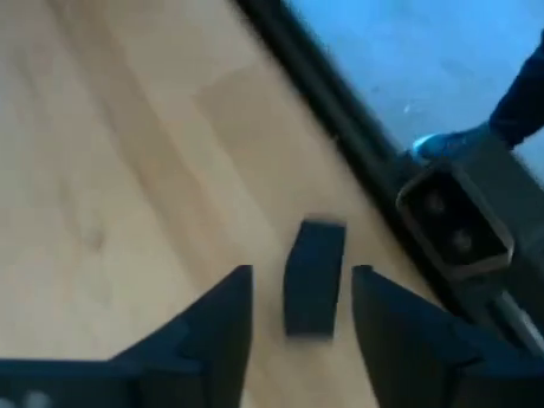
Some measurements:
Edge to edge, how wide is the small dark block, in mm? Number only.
22
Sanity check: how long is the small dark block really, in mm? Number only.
49
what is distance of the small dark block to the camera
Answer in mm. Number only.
156
